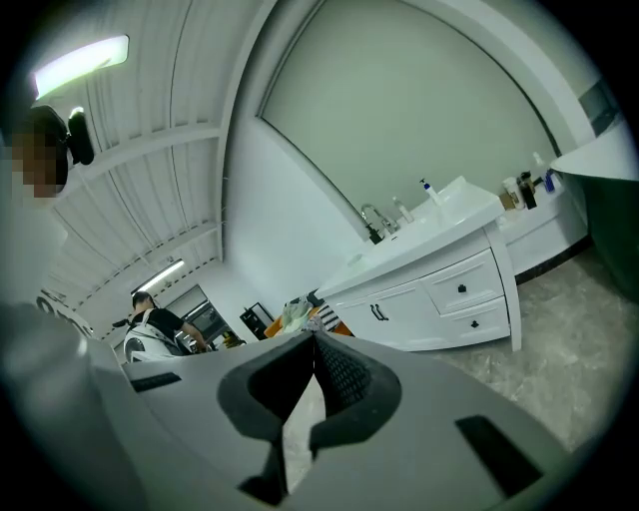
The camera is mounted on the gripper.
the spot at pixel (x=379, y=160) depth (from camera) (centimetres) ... 95
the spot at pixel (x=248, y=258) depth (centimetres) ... 289
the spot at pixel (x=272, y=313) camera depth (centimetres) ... 393
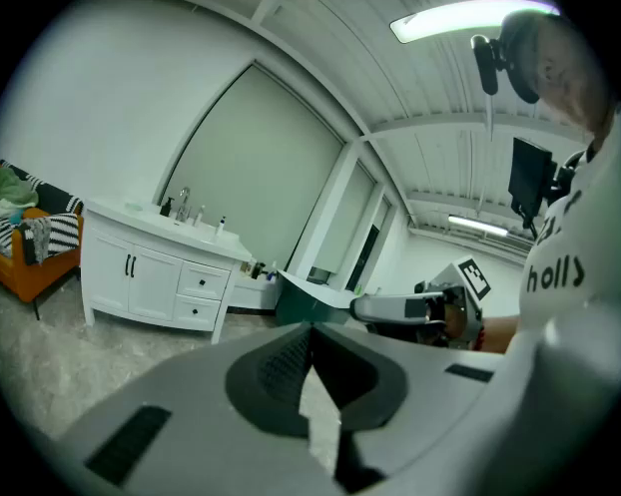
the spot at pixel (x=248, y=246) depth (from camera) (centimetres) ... 161
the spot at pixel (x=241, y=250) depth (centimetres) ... 92
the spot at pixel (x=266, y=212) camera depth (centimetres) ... 162
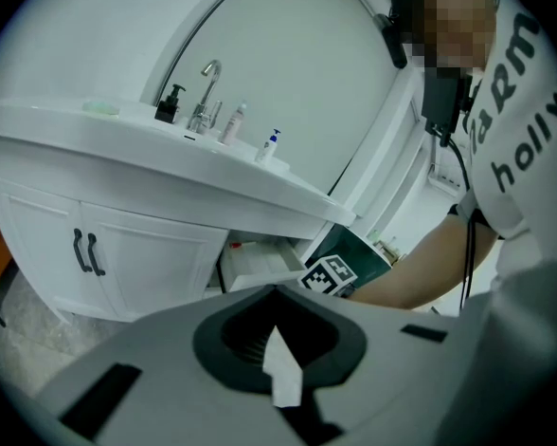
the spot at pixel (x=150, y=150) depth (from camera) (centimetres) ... 12
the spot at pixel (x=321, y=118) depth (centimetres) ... 90
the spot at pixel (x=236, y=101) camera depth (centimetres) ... 62
